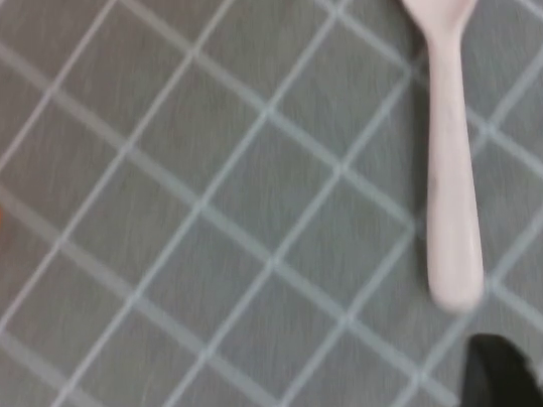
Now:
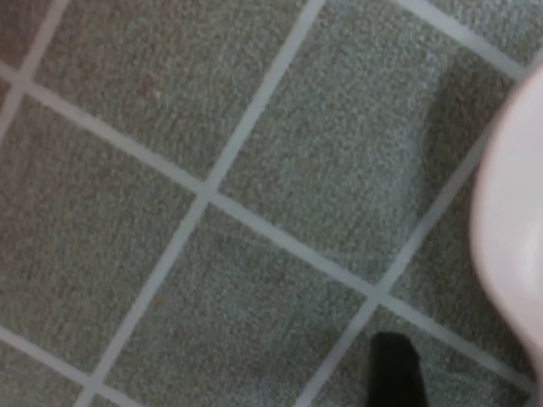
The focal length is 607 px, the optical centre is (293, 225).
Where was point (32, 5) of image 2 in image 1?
out of view
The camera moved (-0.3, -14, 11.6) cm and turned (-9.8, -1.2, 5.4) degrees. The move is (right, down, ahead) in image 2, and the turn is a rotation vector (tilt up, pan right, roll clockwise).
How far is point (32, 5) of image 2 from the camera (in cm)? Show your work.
In image 1: out of view, so can't triangulate
Estimated depth ≈ 12.7 cm
